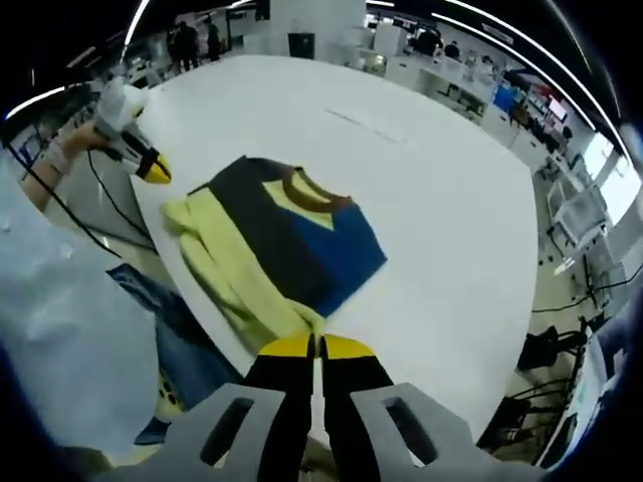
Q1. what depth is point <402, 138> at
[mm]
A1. 497 millimeters

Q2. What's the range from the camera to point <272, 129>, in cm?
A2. 48.7 centimeters

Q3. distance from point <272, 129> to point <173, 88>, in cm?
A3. 110.1 centimeters

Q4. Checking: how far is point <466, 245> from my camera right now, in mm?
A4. 328 millimeters

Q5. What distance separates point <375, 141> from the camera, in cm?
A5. 47.5 centimeters

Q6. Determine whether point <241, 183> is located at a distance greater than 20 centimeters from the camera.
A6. Yes

